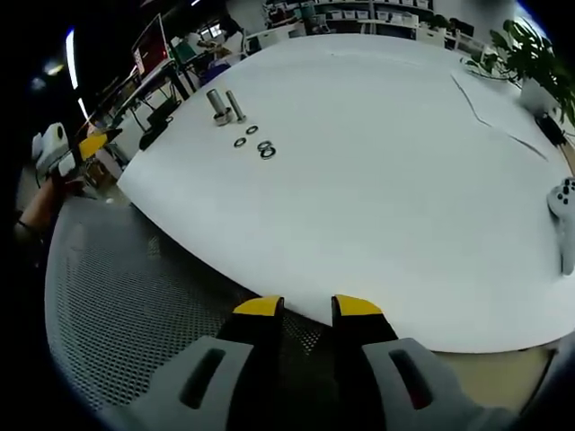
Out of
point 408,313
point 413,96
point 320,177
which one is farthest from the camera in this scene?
point 413,96

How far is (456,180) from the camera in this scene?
141mm

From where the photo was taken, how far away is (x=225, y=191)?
20.0cm

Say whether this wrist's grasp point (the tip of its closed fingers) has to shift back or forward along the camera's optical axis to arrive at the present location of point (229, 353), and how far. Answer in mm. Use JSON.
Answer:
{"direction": "back", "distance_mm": 75}

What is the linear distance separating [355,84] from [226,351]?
1.241 feet

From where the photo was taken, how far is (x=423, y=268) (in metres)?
0.115

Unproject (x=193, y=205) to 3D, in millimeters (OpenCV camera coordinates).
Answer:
(-126, -11, 204)

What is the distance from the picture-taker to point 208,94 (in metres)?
0.240

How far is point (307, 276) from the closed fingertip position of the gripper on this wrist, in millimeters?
13

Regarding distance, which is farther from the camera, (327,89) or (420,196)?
(327,89)

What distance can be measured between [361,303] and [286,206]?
106 mm

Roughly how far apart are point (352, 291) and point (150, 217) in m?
0.280

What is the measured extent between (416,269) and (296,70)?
0.475 meters

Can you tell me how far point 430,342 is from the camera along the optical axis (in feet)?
0.279

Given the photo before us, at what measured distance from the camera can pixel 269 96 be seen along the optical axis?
1.003 feet

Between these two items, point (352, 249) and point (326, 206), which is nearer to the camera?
point (352, 249)

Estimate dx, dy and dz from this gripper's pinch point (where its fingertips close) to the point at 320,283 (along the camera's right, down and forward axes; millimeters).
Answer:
(5, -5, 2)

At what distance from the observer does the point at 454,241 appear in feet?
0.383

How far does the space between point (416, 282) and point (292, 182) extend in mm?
141

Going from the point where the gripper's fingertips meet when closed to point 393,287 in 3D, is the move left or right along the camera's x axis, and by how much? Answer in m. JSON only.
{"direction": "right", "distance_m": 0.056}

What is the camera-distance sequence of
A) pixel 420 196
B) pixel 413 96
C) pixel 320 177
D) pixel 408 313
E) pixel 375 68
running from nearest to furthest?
pixel 408 313, pixel 420 196, pixel 320 177, pixel 413 96, pixel 375 68

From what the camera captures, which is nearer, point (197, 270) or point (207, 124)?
point (197, 270)

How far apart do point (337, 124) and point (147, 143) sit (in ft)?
1.715

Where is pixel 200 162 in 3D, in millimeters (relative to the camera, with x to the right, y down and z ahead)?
(-144, -78, 247)

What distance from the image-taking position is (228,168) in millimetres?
220

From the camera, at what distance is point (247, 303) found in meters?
0.097

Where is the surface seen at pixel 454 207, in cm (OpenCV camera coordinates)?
(14.3, -0.6, 12.9)
